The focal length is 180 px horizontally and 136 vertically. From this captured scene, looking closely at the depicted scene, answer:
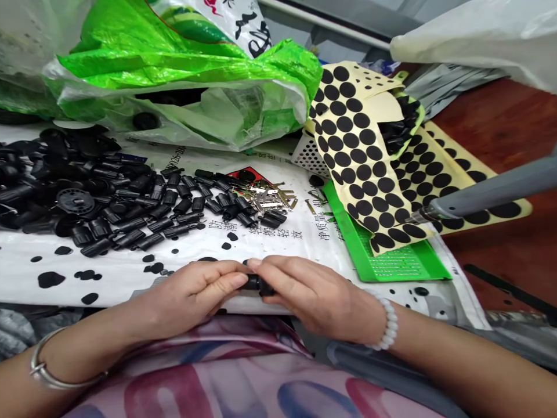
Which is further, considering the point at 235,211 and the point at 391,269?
the point at 391,269

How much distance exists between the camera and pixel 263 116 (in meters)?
0.263

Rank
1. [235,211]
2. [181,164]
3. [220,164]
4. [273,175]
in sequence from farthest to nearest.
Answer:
[273,175]
[220,164]
[181,164]
[235,211]

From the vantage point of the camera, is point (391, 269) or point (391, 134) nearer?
point (391, 269)

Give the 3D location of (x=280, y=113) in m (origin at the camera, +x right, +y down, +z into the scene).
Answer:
(0.001, -0.176, 0.250)

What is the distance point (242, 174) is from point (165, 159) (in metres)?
0.150

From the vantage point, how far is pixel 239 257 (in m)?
0.248

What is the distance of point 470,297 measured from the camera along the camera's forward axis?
12.47 inches

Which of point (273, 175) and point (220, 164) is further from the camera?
point (273, 175)

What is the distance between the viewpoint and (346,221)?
33.1 centimetres

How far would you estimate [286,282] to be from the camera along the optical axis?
152 millimetres

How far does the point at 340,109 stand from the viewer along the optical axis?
1.170 ft

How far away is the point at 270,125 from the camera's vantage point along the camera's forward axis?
270 millimetres

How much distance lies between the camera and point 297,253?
28.8cm

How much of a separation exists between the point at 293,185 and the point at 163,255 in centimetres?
29.0

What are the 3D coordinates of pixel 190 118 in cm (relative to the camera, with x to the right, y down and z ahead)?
(-15.0, -20.3, 28.6)

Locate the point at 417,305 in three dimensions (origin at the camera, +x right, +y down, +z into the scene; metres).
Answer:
(0.210, 0.196, 0.312)

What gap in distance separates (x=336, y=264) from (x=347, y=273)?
0.025 m

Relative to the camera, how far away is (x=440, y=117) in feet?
1.432

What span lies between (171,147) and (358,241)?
1.348 ft

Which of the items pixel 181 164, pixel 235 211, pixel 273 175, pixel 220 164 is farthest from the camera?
pixel 273 175

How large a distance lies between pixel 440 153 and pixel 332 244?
0.317 metres

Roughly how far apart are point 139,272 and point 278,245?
0.186 m
